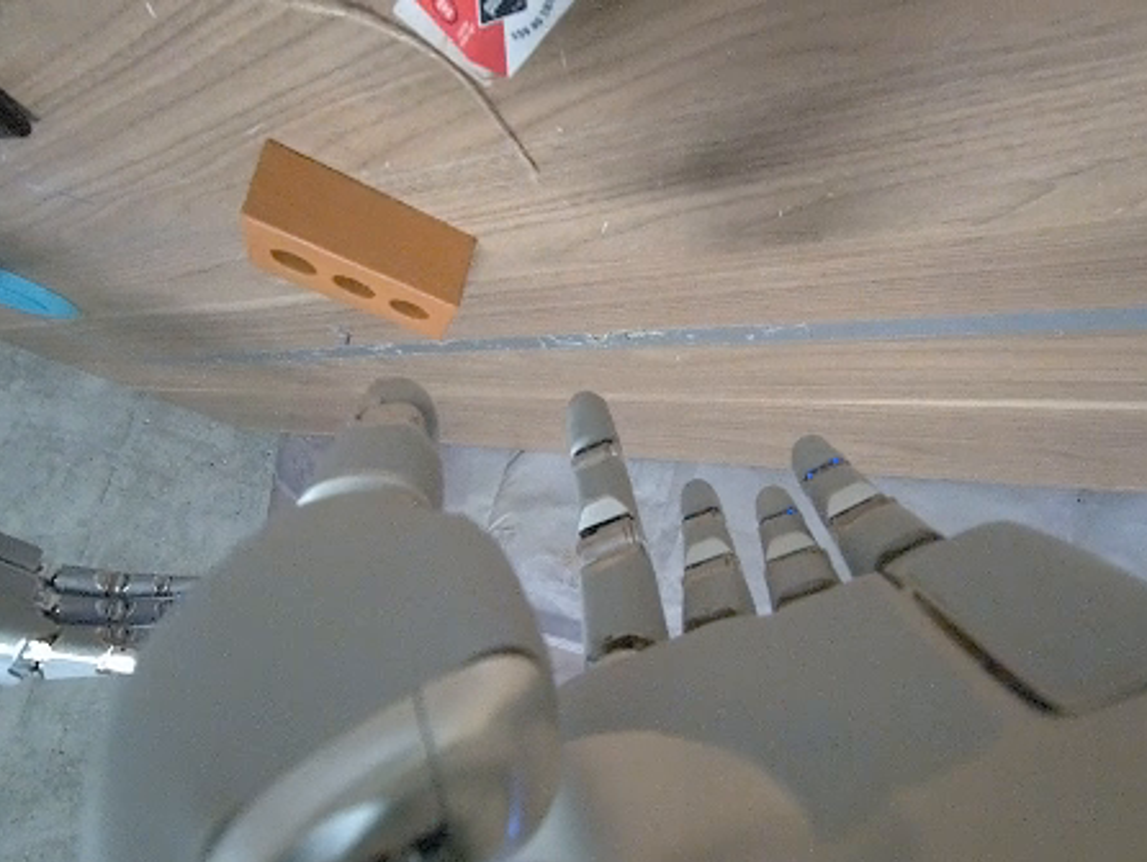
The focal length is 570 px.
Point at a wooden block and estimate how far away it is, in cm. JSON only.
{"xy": [348, 243], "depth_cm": 27.6}
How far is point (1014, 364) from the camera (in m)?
0.32
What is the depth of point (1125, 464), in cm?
41.1
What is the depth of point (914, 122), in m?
0.19
